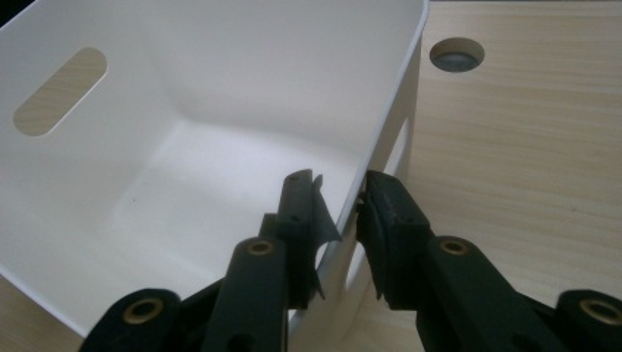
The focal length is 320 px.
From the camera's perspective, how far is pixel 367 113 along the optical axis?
238 millimetres

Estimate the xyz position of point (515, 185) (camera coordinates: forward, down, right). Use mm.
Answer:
(229, 7, 148)

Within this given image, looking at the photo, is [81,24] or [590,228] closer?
[590,228]

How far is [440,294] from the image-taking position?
6.0 centimetres

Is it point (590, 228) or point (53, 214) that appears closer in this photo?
point (590, 228)

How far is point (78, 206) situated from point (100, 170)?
0.033 metres

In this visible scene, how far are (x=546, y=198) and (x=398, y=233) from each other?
0.207m

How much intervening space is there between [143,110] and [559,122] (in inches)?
13.68

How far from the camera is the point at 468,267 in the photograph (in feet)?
0.204

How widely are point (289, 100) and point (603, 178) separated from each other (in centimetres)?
23.2

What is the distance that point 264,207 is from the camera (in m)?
0.258

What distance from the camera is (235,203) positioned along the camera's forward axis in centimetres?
26.5

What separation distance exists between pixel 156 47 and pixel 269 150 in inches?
5.14

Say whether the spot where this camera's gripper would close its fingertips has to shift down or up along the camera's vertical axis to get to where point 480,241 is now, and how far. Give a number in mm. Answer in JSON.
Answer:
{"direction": "down", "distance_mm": 38}

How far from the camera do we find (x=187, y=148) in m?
0.302

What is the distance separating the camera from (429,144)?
0.855ft

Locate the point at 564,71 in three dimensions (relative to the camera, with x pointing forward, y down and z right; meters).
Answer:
(0.265, -0.088, 0.212)

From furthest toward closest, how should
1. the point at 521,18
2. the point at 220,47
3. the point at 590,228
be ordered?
the point at 521,18, the point at 220,47, the point at 590,228

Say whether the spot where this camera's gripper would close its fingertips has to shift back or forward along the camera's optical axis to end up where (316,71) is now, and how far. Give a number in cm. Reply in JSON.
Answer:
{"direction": "forward", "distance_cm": 12.3}

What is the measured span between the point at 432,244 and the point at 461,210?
0.180m

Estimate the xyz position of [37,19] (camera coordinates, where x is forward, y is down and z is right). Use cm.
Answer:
(21.8, -10.7, -18.7)

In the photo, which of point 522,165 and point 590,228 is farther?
point 522,165

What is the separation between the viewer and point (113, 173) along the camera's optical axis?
0.280m

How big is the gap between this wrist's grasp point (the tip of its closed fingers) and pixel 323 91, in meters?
0.150

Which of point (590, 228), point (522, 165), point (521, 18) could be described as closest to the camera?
point (590, 228)

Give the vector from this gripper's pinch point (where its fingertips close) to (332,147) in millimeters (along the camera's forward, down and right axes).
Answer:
(156, -30, 9)

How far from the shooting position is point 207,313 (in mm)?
65
